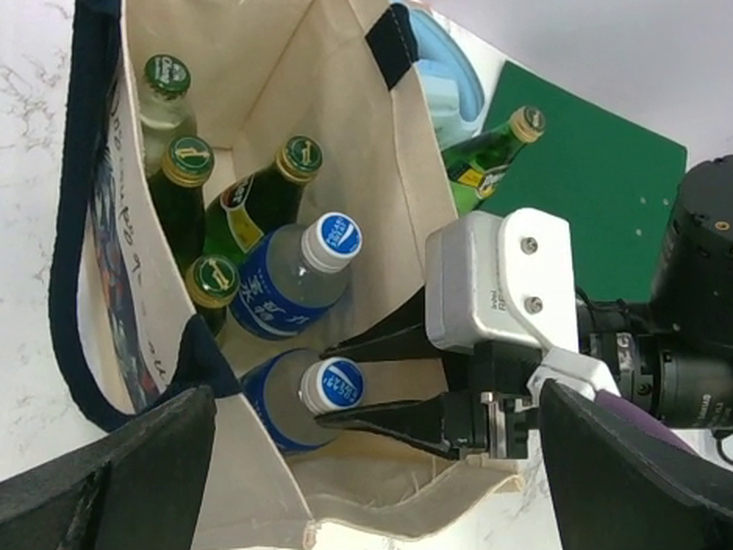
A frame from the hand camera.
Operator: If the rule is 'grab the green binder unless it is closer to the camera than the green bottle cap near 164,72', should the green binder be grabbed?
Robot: Yes.
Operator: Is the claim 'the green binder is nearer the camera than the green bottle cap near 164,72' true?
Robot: No.
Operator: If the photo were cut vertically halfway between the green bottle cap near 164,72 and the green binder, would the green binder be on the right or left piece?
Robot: Right.
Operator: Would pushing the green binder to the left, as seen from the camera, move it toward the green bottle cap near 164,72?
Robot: Yes.
